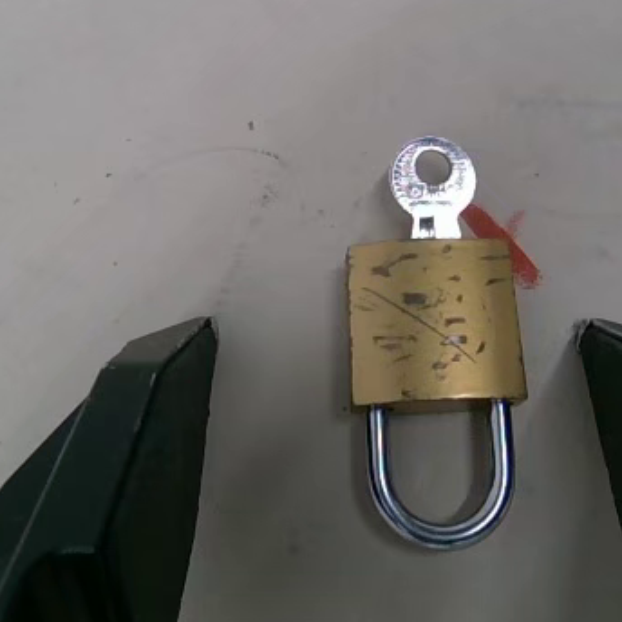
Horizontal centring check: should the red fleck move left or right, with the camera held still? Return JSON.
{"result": "left"}
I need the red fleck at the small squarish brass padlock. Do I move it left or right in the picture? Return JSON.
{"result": "left"}
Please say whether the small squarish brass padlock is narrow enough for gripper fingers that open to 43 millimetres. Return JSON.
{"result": true}
